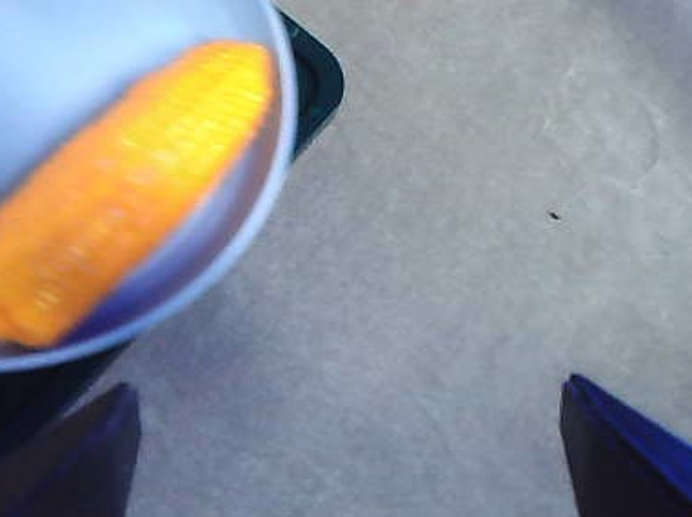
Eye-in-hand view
- Please check if the fingers are aligned to the corn @ (95, 211) within 0.04 m. Answer yes or no.
- No
- Along the direction of approach, how far does the corn @ (95, 211) lie ahead of the tips (metres)?
- 0.154 m or so.
